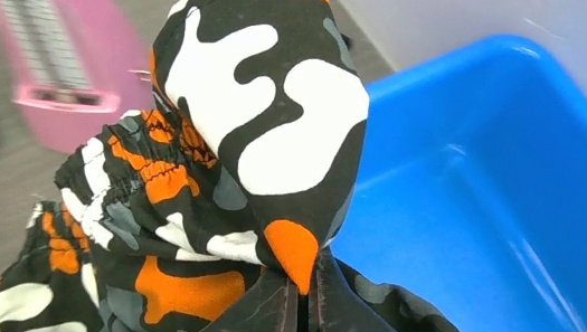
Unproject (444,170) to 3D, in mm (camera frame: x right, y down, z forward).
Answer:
(147, 5, 466)

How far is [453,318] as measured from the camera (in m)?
0.403

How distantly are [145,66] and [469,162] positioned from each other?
0.321m

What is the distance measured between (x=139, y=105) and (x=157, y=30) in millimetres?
117

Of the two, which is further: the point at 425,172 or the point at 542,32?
the point at 425,172

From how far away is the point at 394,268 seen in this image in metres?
0.419

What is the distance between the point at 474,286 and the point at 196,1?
0.369 meters

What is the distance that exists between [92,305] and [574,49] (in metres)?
0.359

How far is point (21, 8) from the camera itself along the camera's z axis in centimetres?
32.9

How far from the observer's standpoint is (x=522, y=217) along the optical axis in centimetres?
43.5

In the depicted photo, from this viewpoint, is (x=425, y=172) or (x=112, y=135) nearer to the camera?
(x=112, y=135)

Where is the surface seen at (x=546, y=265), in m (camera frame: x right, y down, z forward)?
(0.230, 0.090, 0.422)

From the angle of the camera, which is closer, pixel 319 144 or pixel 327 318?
pixel 327 318

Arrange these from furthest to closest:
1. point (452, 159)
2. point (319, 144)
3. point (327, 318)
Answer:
1. point (452, 159)
2. point (319, 144)
3. point (327, 318)

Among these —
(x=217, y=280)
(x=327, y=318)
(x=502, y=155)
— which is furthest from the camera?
(x=502, y=155)

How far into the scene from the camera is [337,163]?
0.117m

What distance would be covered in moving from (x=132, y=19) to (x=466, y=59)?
338 mm

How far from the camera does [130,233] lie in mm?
152

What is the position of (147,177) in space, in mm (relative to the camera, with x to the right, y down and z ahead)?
(-46, 4, 154)

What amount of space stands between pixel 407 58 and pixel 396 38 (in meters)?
0.025

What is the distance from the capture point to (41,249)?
230 millimetres

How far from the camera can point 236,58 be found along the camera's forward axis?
0.129m

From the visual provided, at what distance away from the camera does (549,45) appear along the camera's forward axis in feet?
1.214
